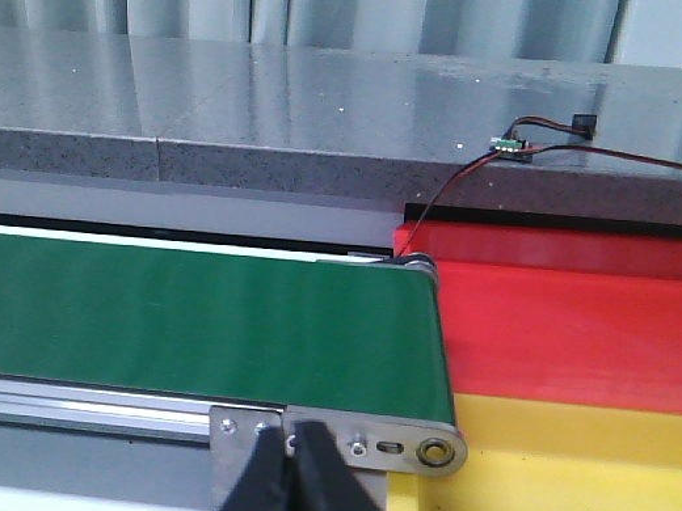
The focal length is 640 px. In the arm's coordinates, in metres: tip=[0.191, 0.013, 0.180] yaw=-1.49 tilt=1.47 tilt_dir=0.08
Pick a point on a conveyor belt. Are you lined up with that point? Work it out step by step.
Conveyor belt: pixel (148, 316)
Spot straight below the gripper: below the picture
Gap right in the picture ≈ -0.079 m
Gap up in the picture ≈ 0.221 m
Picture right, in the arm's axes = (cos(yaw), sin(yaw)) = (cos(-1.49), sin(-1.49)) = (0.081, -0.997)
Picture up, in the arm's axes = (-sin(yaw), cos(yaw)) = (0.997, 0.081)
Move = gap right × picture right + gap up × picture up = -0.079 × (0.081, -0.997) + 0.221 × (0.997, 0.081) = (0.214, 0.097) m
Target = tip + move = (0.191, 0.013) + (0.214, 0.097) = (0.405, 0.110) m
Distance to move = √(0.214² + 0.097²) = 0.235 m
Lined up (within 0.02 m)? 0.235 ≥ 0.02, so no
